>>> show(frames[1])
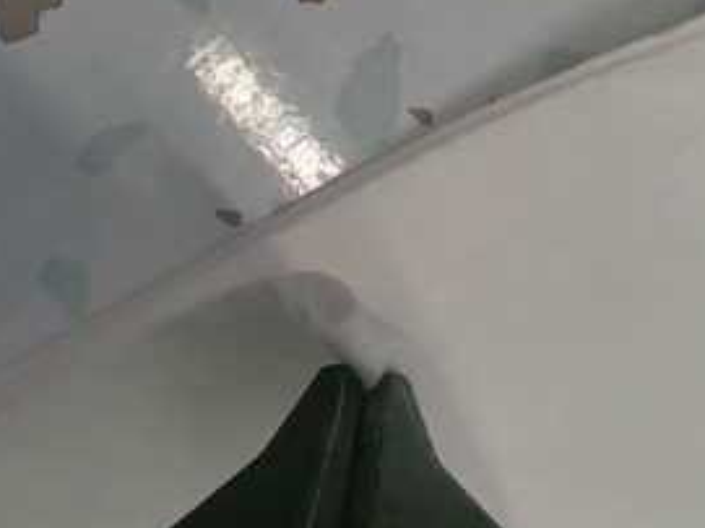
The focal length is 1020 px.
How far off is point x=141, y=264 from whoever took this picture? 7.4 in
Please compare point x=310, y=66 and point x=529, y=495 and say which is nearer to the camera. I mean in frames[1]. Point x=310, y=66
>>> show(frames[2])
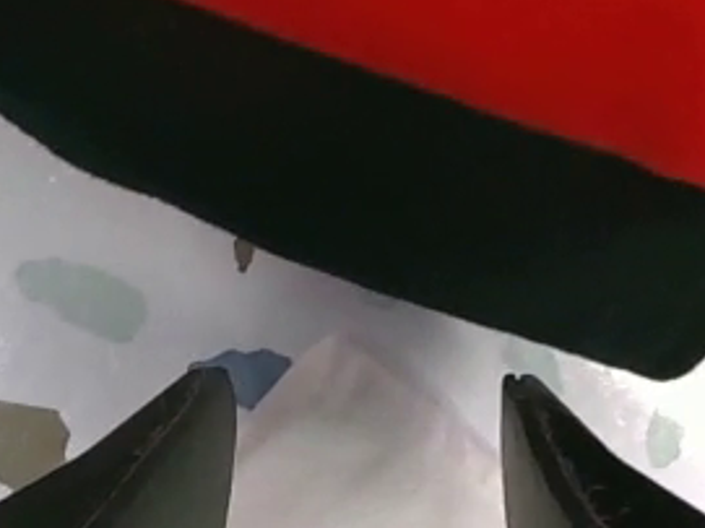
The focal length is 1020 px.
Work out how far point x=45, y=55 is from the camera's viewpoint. 4.4 in
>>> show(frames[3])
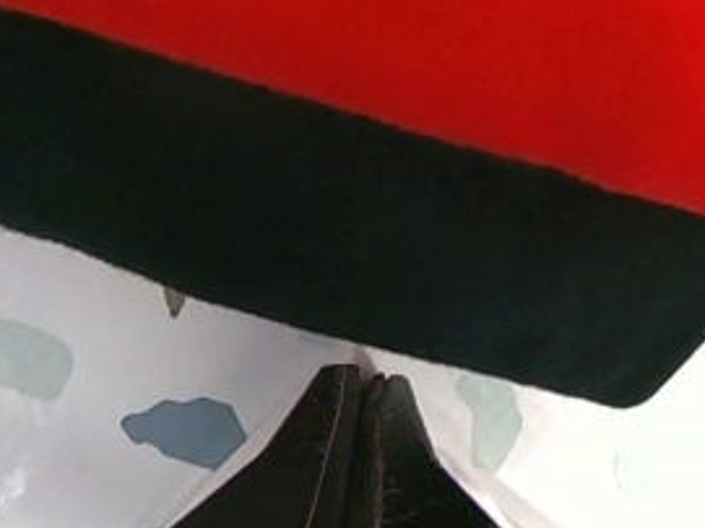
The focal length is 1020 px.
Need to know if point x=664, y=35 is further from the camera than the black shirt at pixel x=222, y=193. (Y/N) N
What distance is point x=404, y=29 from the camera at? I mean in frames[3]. 3.1 in
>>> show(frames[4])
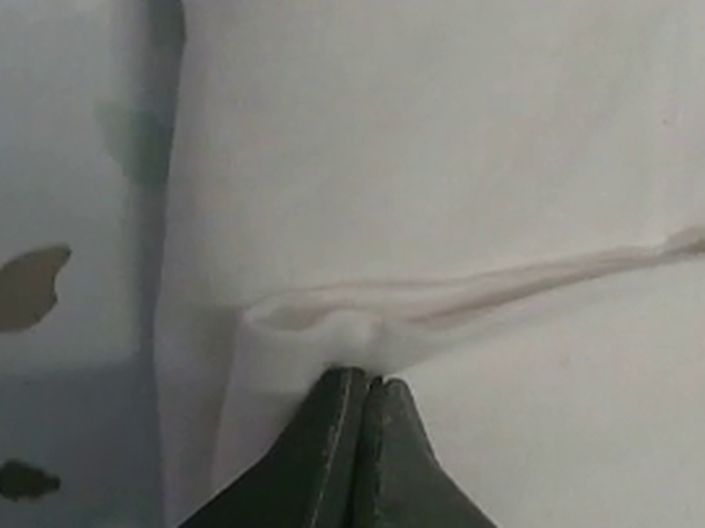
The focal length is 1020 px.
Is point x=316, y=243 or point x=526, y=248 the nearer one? Point x=316, y=243
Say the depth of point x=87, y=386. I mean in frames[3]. 6.2 in
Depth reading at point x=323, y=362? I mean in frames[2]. 6.8 in
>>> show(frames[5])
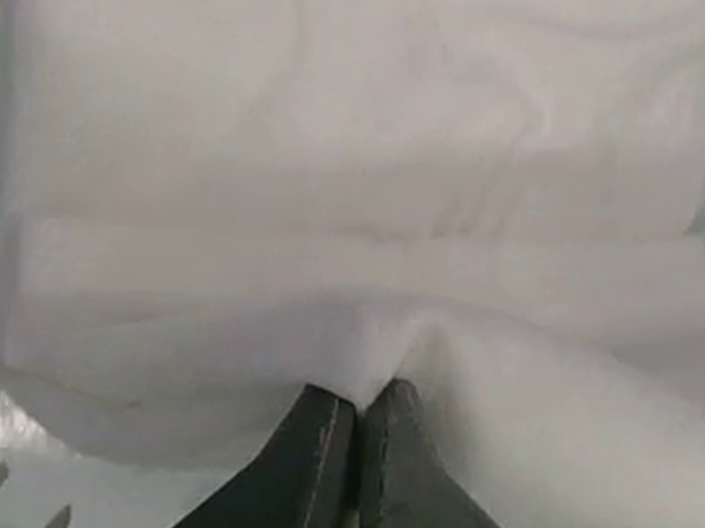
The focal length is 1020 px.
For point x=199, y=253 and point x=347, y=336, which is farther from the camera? Point x=199, y=253
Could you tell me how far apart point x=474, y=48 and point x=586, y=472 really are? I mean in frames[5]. 7.6 in
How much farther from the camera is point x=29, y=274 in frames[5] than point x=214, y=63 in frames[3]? 6.9 in
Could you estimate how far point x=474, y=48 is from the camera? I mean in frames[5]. 12.9 in
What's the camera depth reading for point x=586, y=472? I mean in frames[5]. 6.5 in
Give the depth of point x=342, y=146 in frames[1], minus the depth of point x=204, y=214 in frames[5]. -3.8 in
